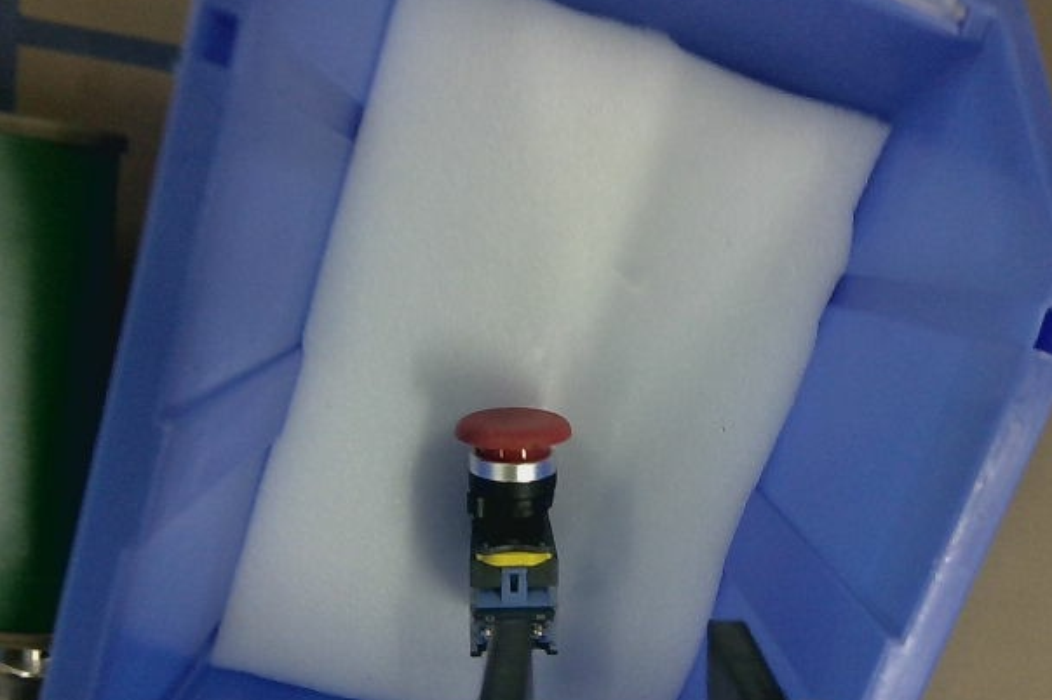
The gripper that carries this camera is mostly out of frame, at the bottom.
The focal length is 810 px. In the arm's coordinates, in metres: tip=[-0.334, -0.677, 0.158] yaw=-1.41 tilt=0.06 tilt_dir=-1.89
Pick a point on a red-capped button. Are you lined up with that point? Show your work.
Red-capped button: pixel (504, 434)
Spot straight below the gripper: (571, 483)
Offset right in the image ≈ -0.024 m
Offset up in the image ≈ 0.027 m
Image right, in the arm's axes = (cos(yaw), sin(yaw)) = (cos(-1.41), sin(-1.41)) = (0.160, -0.987)
Image up, in the arm's axes = (-sin(yaw), cos(yaw)) = (0.987, 0.160)
Move = offset right × image right + offset up × image up = -0.024 × (0.160, -0.987) + 0.027 × (0.987, 0.160) = (0.023, 0.028) m
Goal = tip + move = (-0.334, -0.677) + (0.023, 0.028) = (-0.311, -0.649) m
Length of the move = √(0.023² + 0.028²) = 0.036 m
Lined up (within 0.02 m)? 0.036 ≥ 0.02, so no
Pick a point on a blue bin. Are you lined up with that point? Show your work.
Blue bin: pixel (957, 317)
Spot straight below the gripper: (571, 483)
Offset right in the image ≈ 0.106 m
Offset up in the image ≈ 0.066 m
Image right, in the arm's axes = (cos(yaw), sin(yaw)) = (cos(-1.41), sin(-1.41)) = (0.160, -0.987)
Image up, in the arm's axes = (-sin(yaw), cos(yaw)) = (0.987, 0.160)
Move = offset right × image right + offset up × image up = 0.106 × (0.160, -0.987) + 0.066 × (0.987, 0.160) = (0.082, -0.094) m
Goal = tip + move = (-0.334, -0.677) + (0.082, -0.094) = (-0.252, -0.771) m
Length of the move = √(0.082² + (-0.094)²) = 0.125 m
Lined up (within 0.02 m)? 0.125 ≥ 0.02, so no
